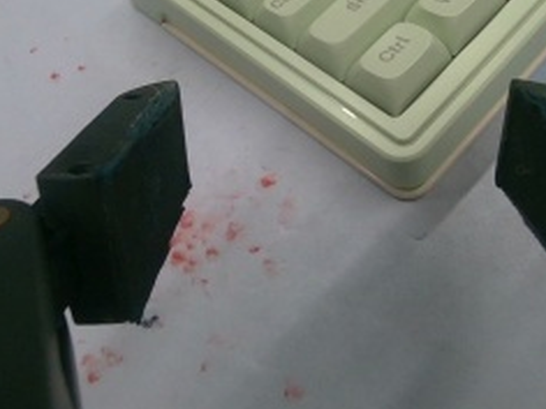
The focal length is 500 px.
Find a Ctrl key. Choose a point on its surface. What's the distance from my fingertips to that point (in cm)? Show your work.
Where the fingertips would meet: at (339, 126), depth ~ 10.8 cm
Ctrl key: at (389, 75), depth ~ 12.2 cm
Ahead = object depth - fingertip depth = 12.2 - 10.8 = 1.4 cm
Right of the fingertips ~ 1.3 cm
Down from the fingertips ~ -1.3 cm
Total distance = sqrt(ahead**2 + right**2 + down**2) = sqrt(1.4**2 + 1.3**2 + (-1.3)**2) = 2.3 cm
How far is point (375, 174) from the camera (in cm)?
13.5
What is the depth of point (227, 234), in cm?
14.6
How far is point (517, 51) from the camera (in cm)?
13.0
